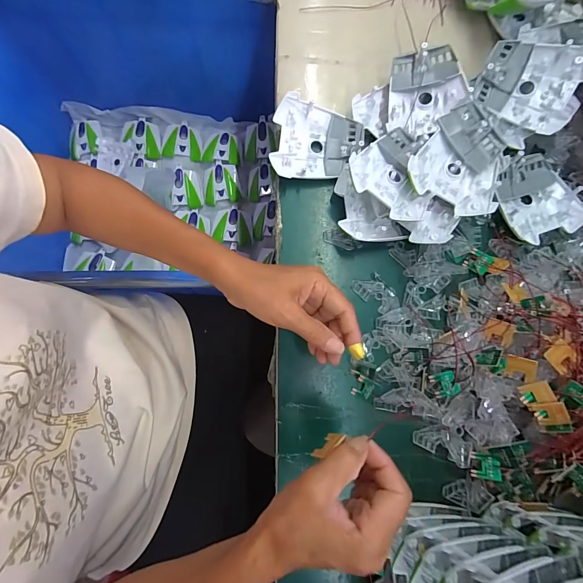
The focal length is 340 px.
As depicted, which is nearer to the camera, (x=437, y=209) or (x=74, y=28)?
(x=437, y=209)

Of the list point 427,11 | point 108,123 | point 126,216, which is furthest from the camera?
point 108,123

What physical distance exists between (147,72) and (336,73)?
1.441ft

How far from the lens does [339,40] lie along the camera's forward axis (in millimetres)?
445

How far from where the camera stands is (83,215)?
338 millimetres

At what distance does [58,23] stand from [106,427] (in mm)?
653

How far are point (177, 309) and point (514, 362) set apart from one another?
439mm

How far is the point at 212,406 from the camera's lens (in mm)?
558

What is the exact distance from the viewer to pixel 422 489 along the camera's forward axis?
0.369 m

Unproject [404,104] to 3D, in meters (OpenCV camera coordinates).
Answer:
(0.139, -0.232, 0.413)

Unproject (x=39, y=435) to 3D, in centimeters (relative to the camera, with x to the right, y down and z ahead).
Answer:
(-20.0, 11.4, 26.5)

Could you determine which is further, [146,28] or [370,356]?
[146,28]

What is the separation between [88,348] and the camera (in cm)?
34.8

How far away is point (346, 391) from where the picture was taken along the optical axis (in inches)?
15.07

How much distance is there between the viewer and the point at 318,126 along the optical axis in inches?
16.24

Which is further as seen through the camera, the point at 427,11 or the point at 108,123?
the point at 108,123

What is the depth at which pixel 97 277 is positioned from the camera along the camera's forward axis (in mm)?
432

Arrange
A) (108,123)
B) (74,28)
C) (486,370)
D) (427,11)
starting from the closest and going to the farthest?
(486,370) < (427,11) < (74,28) < (108,123)

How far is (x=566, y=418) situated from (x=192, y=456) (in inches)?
18.26

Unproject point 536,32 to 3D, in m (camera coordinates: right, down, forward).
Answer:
(0.320, -0.340, 0.439)

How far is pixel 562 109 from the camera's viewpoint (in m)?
0.400

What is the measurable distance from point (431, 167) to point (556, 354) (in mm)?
231
